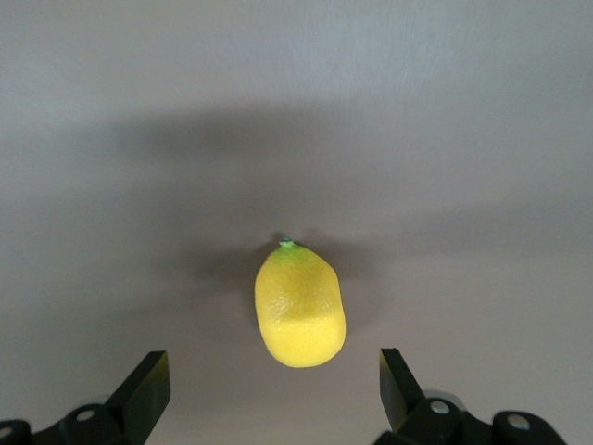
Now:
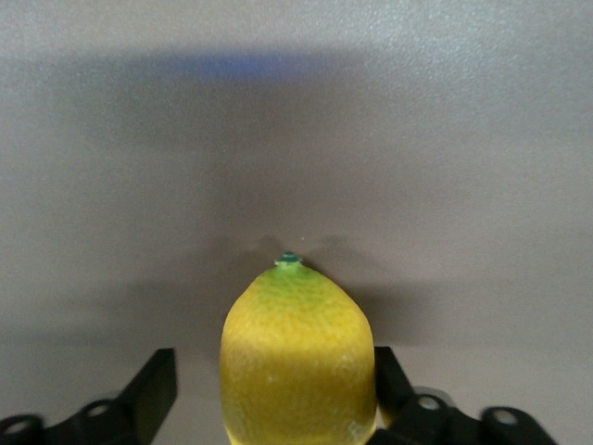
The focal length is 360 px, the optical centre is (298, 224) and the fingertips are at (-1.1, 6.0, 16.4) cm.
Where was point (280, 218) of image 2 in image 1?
[279, 220]
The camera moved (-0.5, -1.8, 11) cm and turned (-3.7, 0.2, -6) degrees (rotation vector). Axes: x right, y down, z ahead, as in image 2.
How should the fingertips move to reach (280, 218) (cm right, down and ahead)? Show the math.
In image 1: (279, 220)
Lens distortion: small
Corrected for the turn = (279, 220) rotated by (3.7, -0.2, 6) degrees = (279, 195)
Shift in y = 195 - 218 = -23 px
Pixels from centre = 195 - 224 = -29 px
Depth = (focal length * move down - pixels from centre * move ahead) / shift = (360 * (-1.8) - (-29) * 11) / (-23) = (-648 - (-319)) / (-23) = -329 / (-23) = 14.3 cm
Right of the camera = (x - centre x) * depth / focal length = (280 - 298) * 14.3 / 360 = -0.7 cm
Down from the camera = (y - centre y) * depth / focal length = (218 - 224) * 14.3 / 360 = -0.2 cm
Offset = (right, down, depth) - fingertips = (-0.7, -0.2, 14.3) - (-1.1, 6.0, 16.4) = (0.4, -6.2, -2.1) cm
Between the fingers? no
